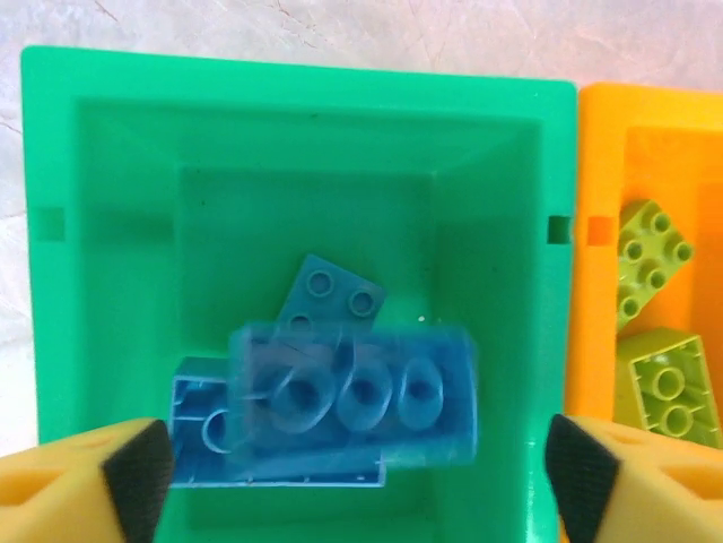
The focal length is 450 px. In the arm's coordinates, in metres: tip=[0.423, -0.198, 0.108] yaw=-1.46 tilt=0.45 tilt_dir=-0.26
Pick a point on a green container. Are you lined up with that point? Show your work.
Green container: pixel (293, 79)
Going straight down, the gripper lands at: (320, 355)
Offset right in the image ≈ -0.012 m
Offset up in the image ≈ 0.077 m
Image right, in the arm's axes = (cos(yaw), sin(yaw)) = (cos(-1.46), sin(-1.46)) = (0.111, -0.994)
Image up, in the arm's axes = (-sin(yaw), cos(yaw)) = (0.994, 0.111)
Move = offset right × image right + offset up × image up = -0.012 × (0.111, -0.994) + 0.077 × (0.994, 0.111) = (0.075, 0.020) m
Goal = tip + move = (0.423, -0.198) + (0.075, 0.020) = (0.498, -0.178) m
Distance to move = √(0.075² + 0.020²) = 0.078 m
Lined up (within 0.02 m)? 0.078 ≥ 0.02, so no
